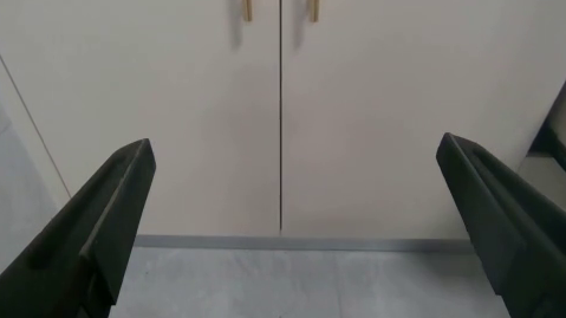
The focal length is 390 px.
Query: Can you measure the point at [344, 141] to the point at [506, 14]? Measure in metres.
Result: 0.27 metres
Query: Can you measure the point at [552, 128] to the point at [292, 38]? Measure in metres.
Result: 0.42 metres
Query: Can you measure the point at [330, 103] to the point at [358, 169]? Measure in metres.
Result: 0.14 metres
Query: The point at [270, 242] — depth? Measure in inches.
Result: 33 inches
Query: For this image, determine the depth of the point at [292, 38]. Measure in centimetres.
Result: 50 centimetres
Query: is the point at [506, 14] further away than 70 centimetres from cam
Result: no
